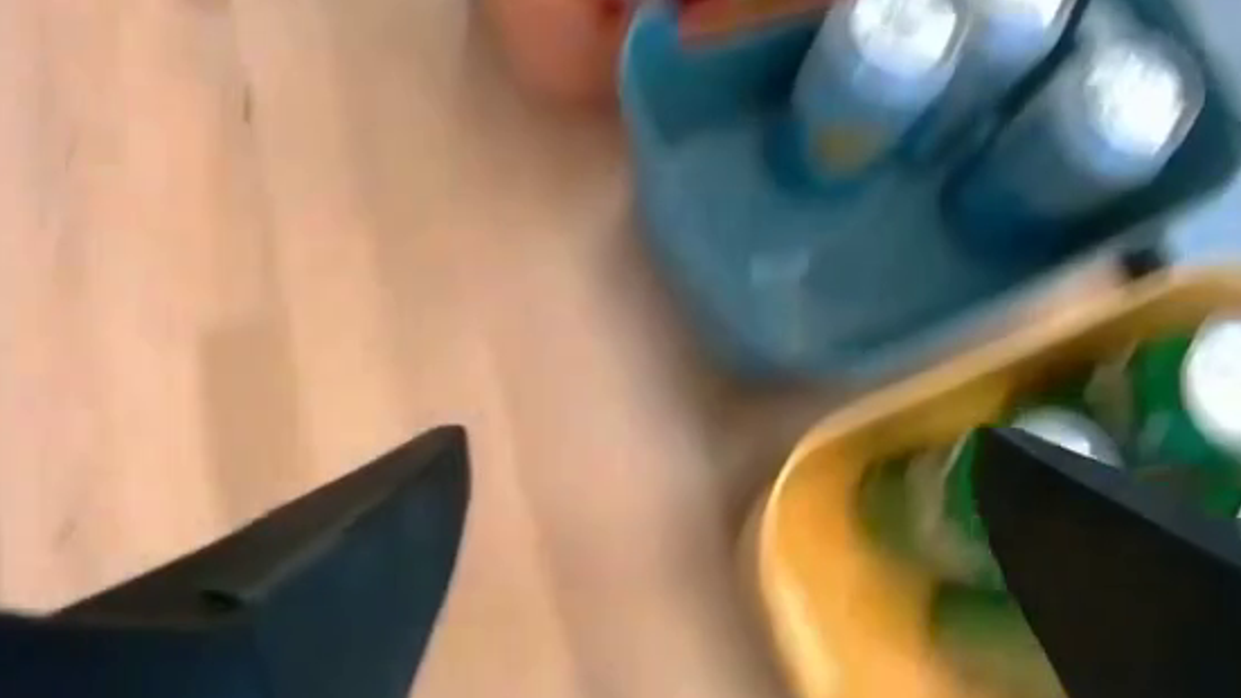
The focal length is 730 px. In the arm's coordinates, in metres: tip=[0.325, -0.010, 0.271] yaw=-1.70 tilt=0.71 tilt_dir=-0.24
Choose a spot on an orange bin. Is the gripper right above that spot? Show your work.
Orange bin: pixel (881, 696)
Going straight down, the gripper lands at: (633, 569)
Gap right in the picture ≈ 0.125 m
Gap up in the picture ≈ -0.060 m
Picture right, in the arm's axes = (cos(yaw), sin(yaw)) = (cos(-1.70), sin(-1.70)) = (-0.129, -0.992)
Picture up, in the arm's axes = (-sin(yaw), cos(yaw)) = (0.992, -0.129)
Move = gap right × picture right + gap up × picture up = 0.125 × (-0.129, -0.992) + (-0.060) × (0.992, -0.129) = (-0.076, -0.116) m
New position = tip + move = (0.325, -0.010) + (-0.076, -0.116) = (0.249, -0.126) m
Distance to move = √((-0.076)² + (-0.116)²) = 0.139 m
Lined up (within 0.02 m)? 0.139 ≥ 0.02, so no
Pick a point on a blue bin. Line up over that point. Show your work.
Blue bin: pixel (832, 289)
Going straight down, the gripper lands at: (633, 569)
Gap right in the picture ≈ 0.113 m
Gap up in the picture ≈ 0.157 m
Picture right, in the arm's axes = (cos(yaw), sin(yaw)) = (cos(-1.70), sin(-1.70)) = (-0.129, -0.992)
Picture up, in the arm's axes = (-sin(yaw), cos(yaw)) = (0.992, -0.129)
Move = gap right × picture right + gap up × picture up = 0.113 × (-0.129, -0.992) + 0.157 × (0.992, -0.129) = (0.141, -0.132) m
New position = tip + move = (0.325, -0.010) + (0.141, -0.132) = (0.466, -0.142) m
Distance to move = √(0.141² + (-0.132)²) = 0.193 m
Lined up to begin with (within 0.02 m)? 0.193 ≥ 0.02, so no
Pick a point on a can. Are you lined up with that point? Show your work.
Can: pixel (877, 68)
Going straight down, the gripper lands at: (633, 569)
Gap right in the picture ≈ 0.099 m
Gap up in the picture ≈ 0.208 m
Picture right, in the arm's axes = (cos(yaw), sin(yaw)) = (cos(-1.70), sin(-1.70)) = (-0.129, -0.992)
Picture up, in the arm's axes = (-sin(yaw), cos(yaw)) = (0.992, -0.129)
Move = gap right × picture right + gap up × picture up = 0.099 × (-0.129, -0.992) + 0.208 × (0.992, -0.129) = (0.194, -0.125) m
New position = tip + move = (0.325, -0.010) + (0.194, -0.125) = (0.519, -0.135) m
Distance to move = √(0.194² + (-0.125)²) = 0.231 m
Lined up (within 0.02 m)? 0.231 ≥ 0.02, so no
